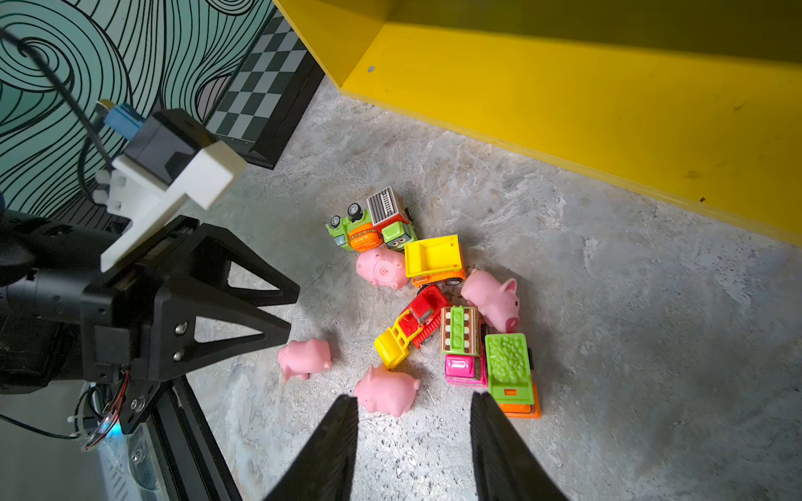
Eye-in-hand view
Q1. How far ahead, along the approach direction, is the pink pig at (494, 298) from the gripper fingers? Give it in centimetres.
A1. 8.9

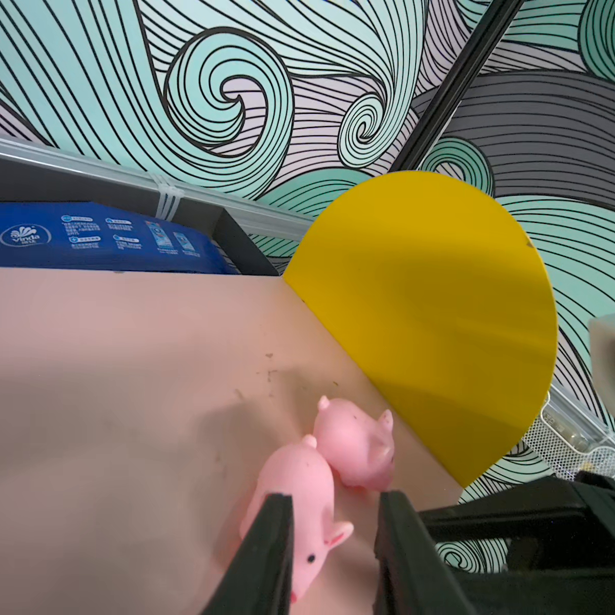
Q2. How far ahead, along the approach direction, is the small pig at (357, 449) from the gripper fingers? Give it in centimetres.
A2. 6.0

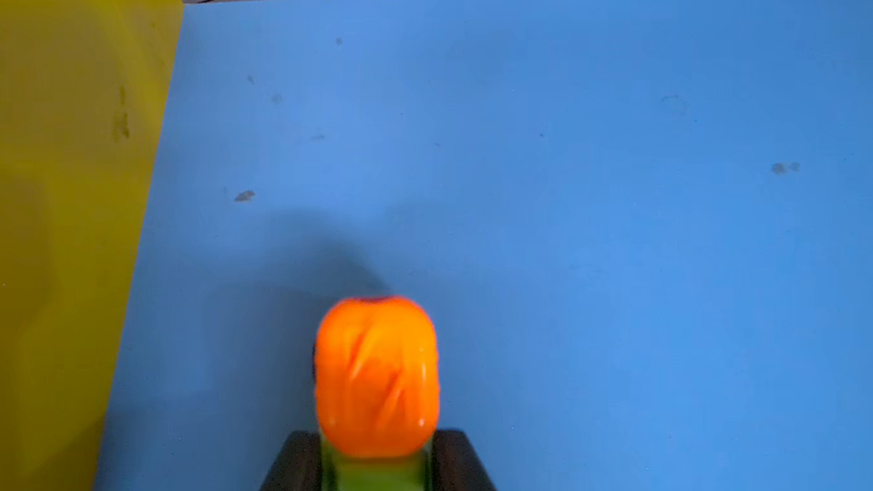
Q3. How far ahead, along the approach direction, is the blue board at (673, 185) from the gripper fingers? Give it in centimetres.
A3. 7.1

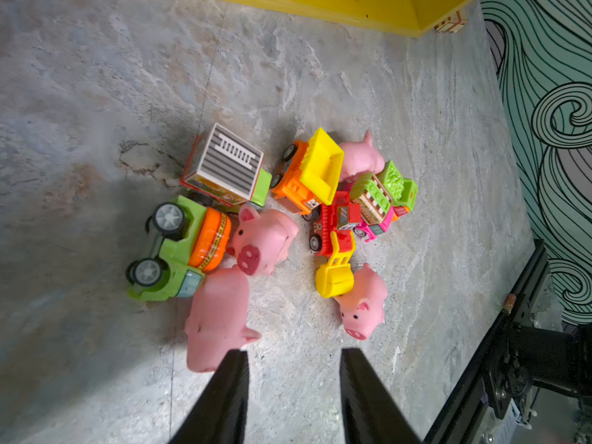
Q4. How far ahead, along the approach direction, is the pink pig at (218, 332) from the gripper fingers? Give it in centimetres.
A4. 2.6

